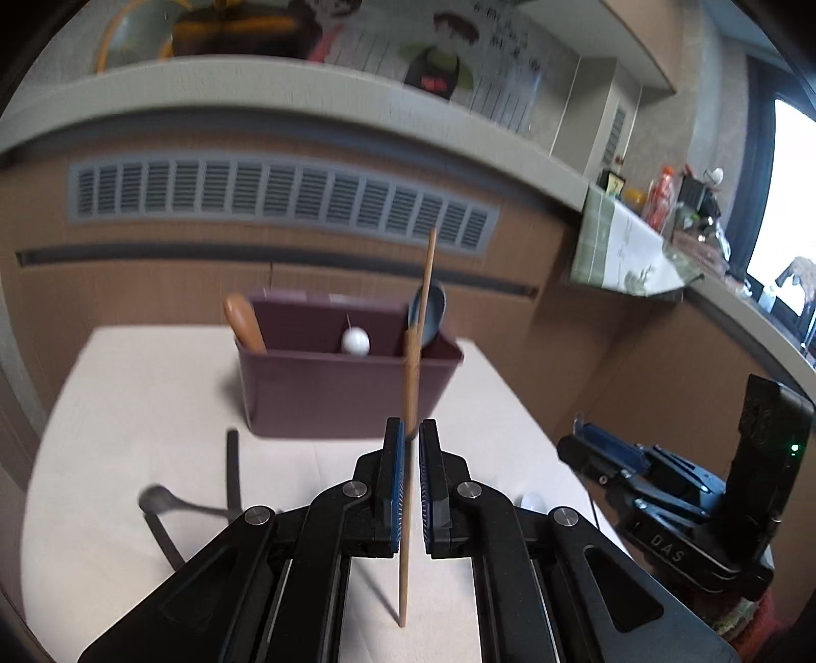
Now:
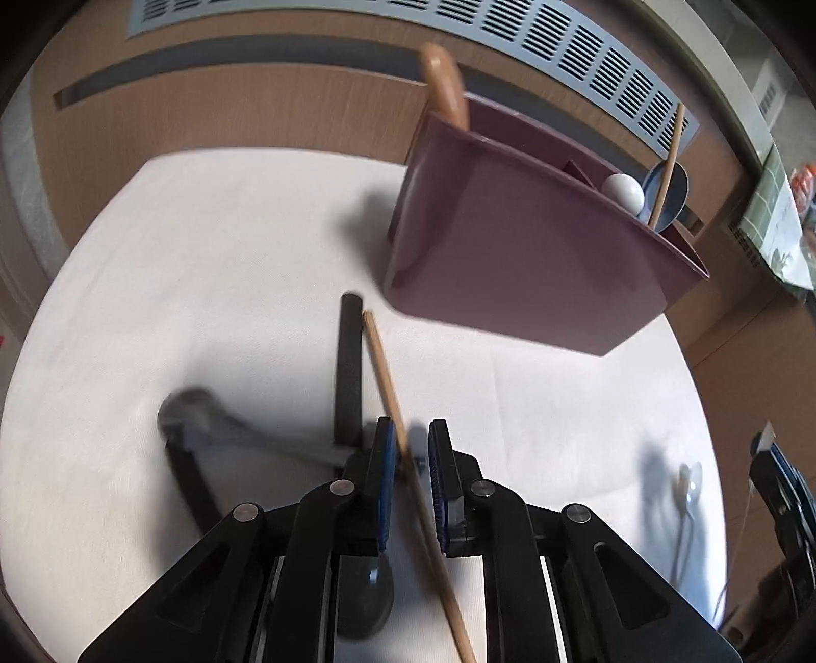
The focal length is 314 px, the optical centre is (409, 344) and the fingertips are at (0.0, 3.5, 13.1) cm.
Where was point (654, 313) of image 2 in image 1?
[433, 400]
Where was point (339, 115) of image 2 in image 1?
[215, 299]
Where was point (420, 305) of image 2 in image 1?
[268, 431]
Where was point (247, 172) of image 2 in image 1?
[161, 348]
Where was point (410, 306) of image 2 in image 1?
[262, 432]
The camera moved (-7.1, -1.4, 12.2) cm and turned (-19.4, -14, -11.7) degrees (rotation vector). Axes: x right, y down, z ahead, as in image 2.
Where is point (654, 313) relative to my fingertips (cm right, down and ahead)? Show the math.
Same point in image 1: (433, 400)
Lens distortion: too large to triangulate
Depth by eye ≈ 15.7 cm
Right of the camera ≈ 15.8 cm
Down from the camera ≈ -2.0 cm
Offset = (right, down, depth) − fingertips = (15.8, -2.0, 15.7) − (0.0, 3.5, 13.1) = (15.8, -5.5, 2.6) cm
Between the fingers? no
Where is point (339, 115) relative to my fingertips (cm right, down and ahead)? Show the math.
Same point in image 1: (215, 299)
Lens distortion: too large to triangulate
Depth by eye ≈ 21.4 cm
Right of the camera ≈ -6.1 cm
Down from the camera ≈ -19.9 cm
Offset = (right, down, depth) − fingertips = (-6.1, -19.9, 21.4) − (0.0, 3.5, 13.1) = (-6.1, -23.4, 8.3) cm
Between the fingers? no
